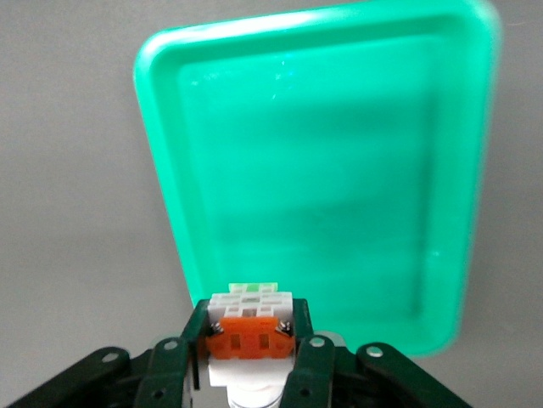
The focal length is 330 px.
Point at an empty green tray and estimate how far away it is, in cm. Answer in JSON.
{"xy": [323, 170], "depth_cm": 29.7}
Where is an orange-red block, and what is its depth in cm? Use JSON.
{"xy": [250, 333], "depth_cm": 12.5}
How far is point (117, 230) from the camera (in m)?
0.336
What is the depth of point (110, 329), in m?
0.393
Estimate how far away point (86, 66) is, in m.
0.273
